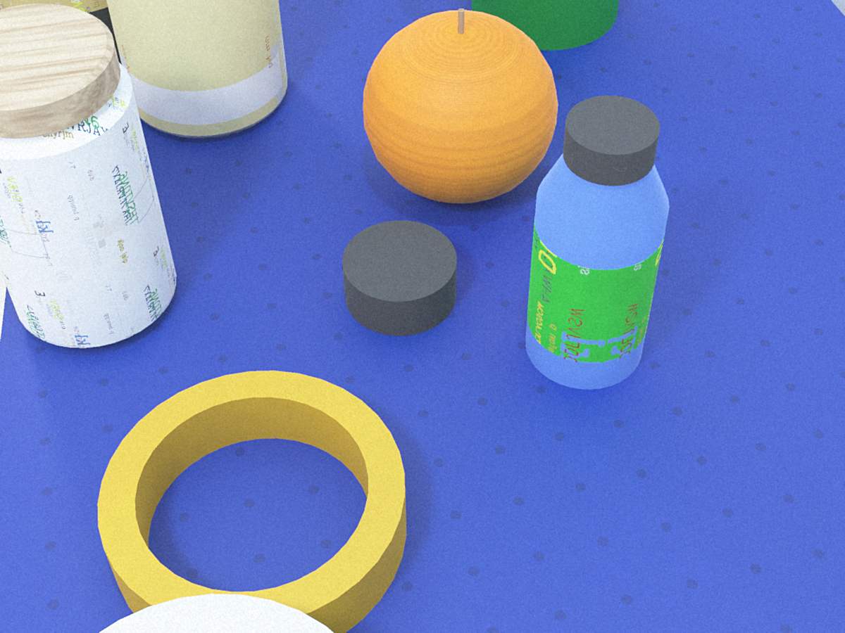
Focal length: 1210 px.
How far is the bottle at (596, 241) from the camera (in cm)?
40.3
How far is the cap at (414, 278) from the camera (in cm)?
46.5
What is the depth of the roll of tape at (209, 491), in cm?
40.2
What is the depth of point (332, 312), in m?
0.48
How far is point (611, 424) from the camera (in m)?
0.44
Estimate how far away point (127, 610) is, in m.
0.39
